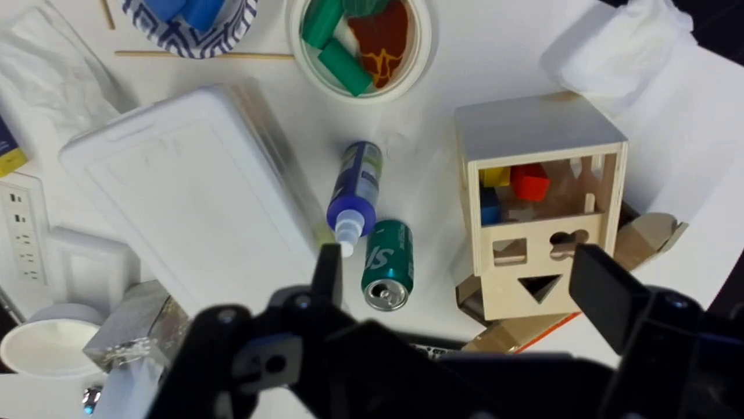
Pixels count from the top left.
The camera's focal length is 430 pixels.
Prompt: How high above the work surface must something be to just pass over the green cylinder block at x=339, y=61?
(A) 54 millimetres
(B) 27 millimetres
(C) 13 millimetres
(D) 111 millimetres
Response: (B)

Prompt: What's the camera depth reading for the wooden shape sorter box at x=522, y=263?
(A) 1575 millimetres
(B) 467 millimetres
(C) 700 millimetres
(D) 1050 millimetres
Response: (B)

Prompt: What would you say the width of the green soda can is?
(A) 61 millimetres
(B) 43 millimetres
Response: (A)

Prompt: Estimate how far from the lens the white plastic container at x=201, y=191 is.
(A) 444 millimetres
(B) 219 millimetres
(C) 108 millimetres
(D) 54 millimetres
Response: (A)

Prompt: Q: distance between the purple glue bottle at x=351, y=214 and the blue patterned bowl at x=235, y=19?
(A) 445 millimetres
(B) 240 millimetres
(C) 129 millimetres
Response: (B)

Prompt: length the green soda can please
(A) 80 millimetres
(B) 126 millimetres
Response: (B)

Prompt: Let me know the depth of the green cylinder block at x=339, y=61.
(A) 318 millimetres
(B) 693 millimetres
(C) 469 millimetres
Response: (C)

